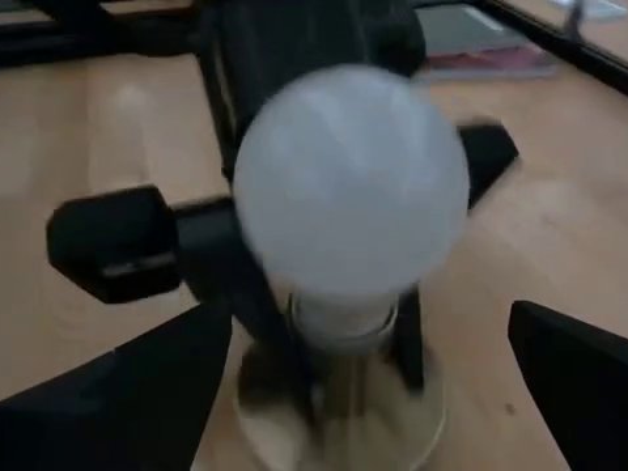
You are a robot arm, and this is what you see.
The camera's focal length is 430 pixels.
Q1. fingertips to the bulb, full move in tool frame pls
Tell me briefly.
A1. You'd move 7 mm left, 35 mm up and 12 mm back.

Q2. Give the end-effector-frame move to the disc at [376, 431], all three parts. Tell me briefly.
A2. Go 9 mm right, 82 mm down and 42 mm forward.

